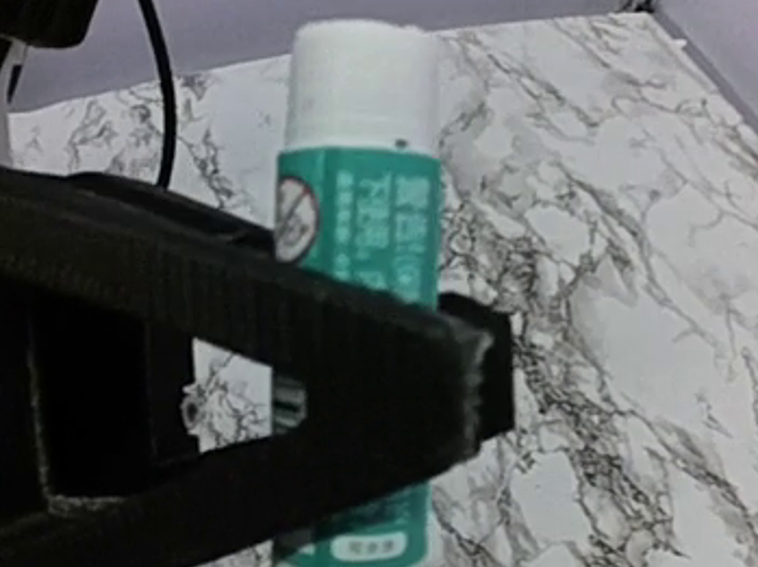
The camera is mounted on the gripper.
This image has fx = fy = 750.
The white cap width? 0.017 m
How far do you reckon the white cap seen at (361, 87) is from the green glue stick seen at (357, 218)? 0.014 m
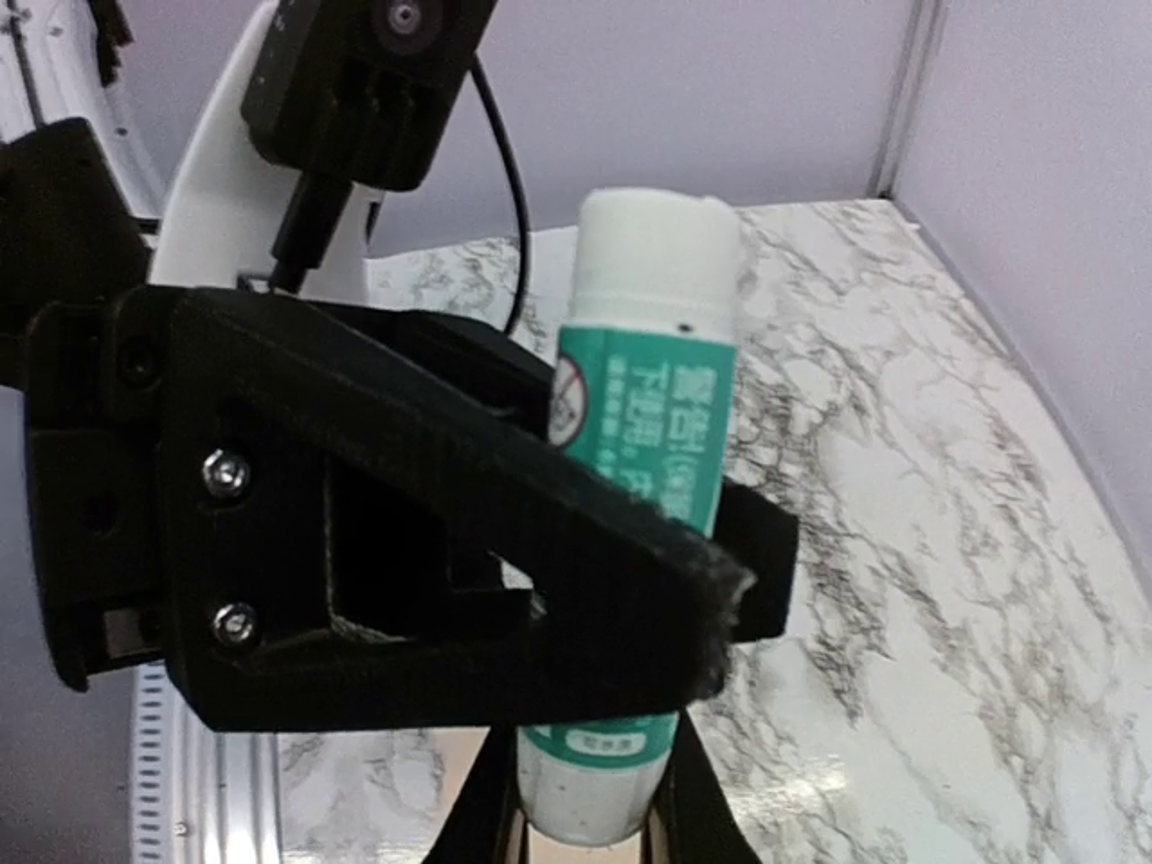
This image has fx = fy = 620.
How far do you reckon the green glue stick seen at (645, 368) is from the white cap seen at (657, 252)? 0.011 m
